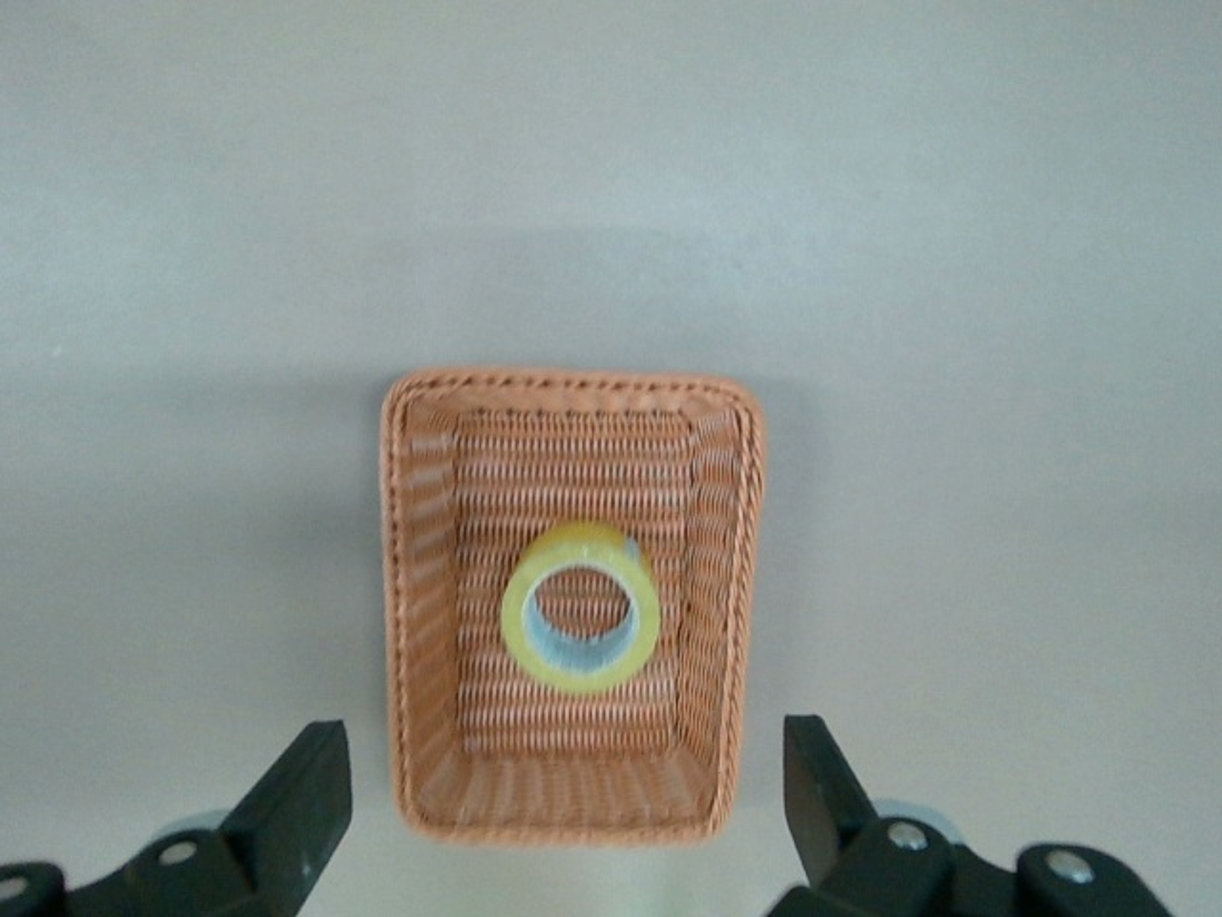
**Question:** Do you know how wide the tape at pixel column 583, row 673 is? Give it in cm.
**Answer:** approximately 10.8 cm

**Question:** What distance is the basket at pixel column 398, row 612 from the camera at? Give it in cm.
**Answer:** approximately 48.8 cm

